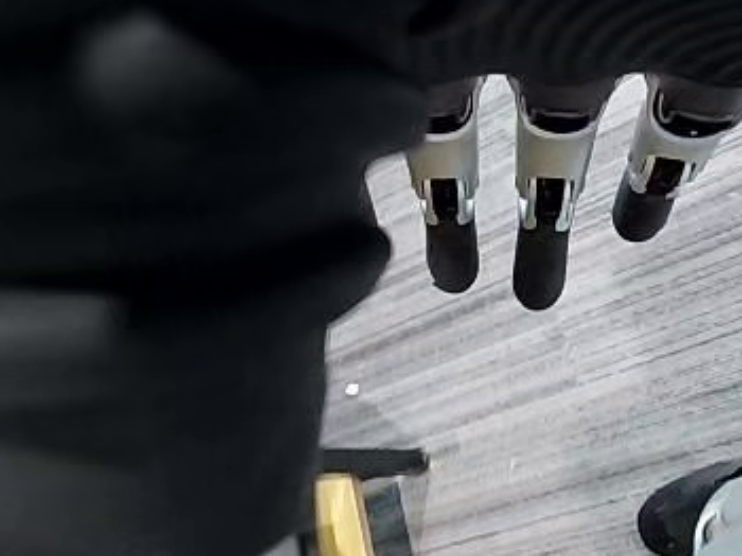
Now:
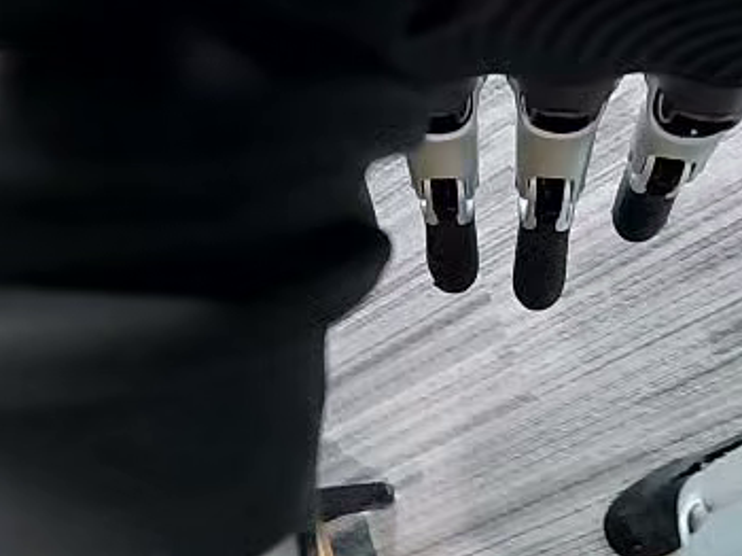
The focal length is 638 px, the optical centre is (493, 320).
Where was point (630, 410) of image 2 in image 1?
[677, 407]
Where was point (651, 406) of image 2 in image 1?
[700, 406]
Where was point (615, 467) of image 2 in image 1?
[656, 463]
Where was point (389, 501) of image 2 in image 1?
[423, 469]
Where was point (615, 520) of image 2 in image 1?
[650, 516]
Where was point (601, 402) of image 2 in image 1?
[648, 395]
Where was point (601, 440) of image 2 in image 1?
[644, 434]
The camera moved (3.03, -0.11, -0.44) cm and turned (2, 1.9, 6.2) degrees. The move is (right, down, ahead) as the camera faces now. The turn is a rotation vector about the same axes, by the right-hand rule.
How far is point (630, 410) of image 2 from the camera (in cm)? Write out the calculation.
Match in image 1: (677, 407)
Lens distortion: small
Corrected for the turn = (677, 407) rotated by (-2, -1.9, -6.2) degrees = (665, 410)
Parallax in x = 665 − 630 = 35 px
Pixels from centre = 665 − 493 = 172 px
Depth = (focal length × move right − pixels from centre × move ahead) / parallax = (638 × 3.03 − 172 × (-0.44)) / 35 = (1933.14 − (-75.68)) / 35 = 2008.82 / 35 = 57.4 cm
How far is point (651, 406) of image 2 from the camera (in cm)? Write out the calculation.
Match in image 1: (700, 406)
Lens distortion: small
Corrected for the turn = (700, 406) rotated by (-2, -1.9, -6.2) degrees = (687, 406)
Parallax in x = 687 − 651 = 36 px
Pixels from centre = 687 − 493 = 194 px
Depth = (focal length × move right − pixels from centre × move ahead) / parallax = (638 × 3.03 − 194 × (-0.44)) / 36 = (1933.14 − (-85.36)) / 36 = 2018.5 / 36 = 56.1 cm
